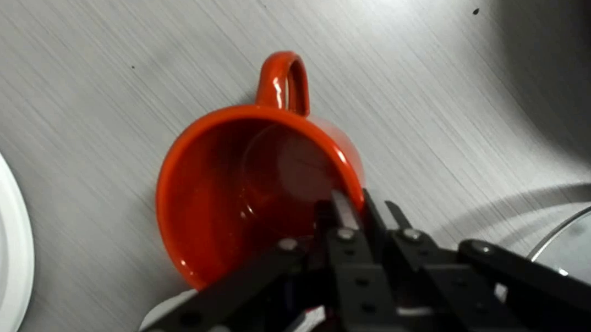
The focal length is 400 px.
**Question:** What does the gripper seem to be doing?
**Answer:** The gripper seems to be grasping or reaching for the rim of a red mug.

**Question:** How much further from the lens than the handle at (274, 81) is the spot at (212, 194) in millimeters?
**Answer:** roughly 30 mm

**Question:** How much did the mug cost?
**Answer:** The photo can't show how much the mug cost.

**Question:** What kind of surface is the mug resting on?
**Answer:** The mug is resting on a grey surface with a streaky, wood-grain look.

